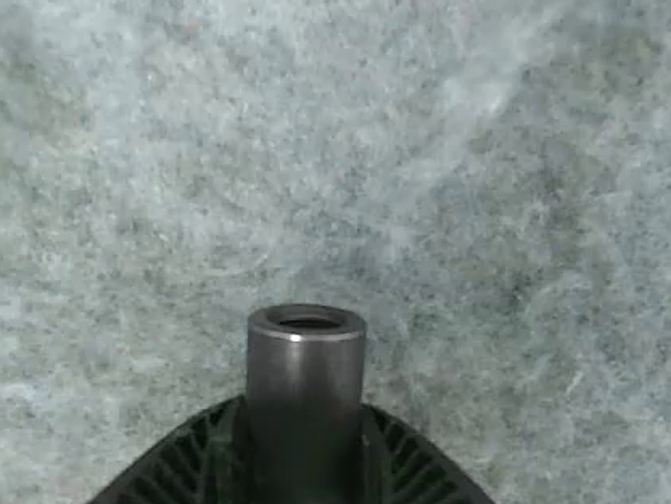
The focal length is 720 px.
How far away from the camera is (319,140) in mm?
136

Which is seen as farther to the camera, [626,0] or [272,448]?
[626,0]

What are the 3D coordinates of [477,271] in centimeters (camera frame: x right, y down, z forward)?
(2.7, 0.4, 13.9)

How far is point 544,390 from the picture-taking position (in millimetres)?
140

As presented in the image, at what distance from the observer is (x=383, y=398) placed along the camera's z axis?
136 mm

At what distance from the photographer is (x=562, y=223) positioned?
140mm

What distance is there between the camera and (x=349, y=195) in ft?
0.448

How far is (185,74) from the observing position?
134mm

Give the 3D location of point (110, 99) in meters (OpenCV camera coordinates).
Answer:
(-0.040, -0.027, 0.132)

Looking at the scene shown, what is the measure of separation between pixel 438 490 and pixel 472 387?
0.039 meters

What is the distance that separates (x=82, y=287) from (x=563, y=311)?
0.297 feet

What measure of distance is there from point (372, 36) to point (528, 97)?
0.032 m

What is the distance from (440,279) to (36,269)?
73 mm

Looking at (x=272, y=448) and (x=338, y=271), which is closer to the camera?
(x=272, y=448)

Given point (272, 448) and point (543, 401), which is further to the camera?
point (543, 401)

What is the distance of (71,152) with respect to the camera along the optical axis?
13.1cm

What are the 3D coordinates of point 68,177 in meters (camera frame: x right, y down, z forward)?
(-0.047, -0.013, 0.131)

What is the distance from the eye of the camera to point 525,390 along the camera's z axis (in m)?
0.139

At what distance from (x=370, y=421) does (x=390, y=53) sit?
0.067 meters

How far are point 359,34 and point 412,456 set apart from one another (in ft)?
0.252

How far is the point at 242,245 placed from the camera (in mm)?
134
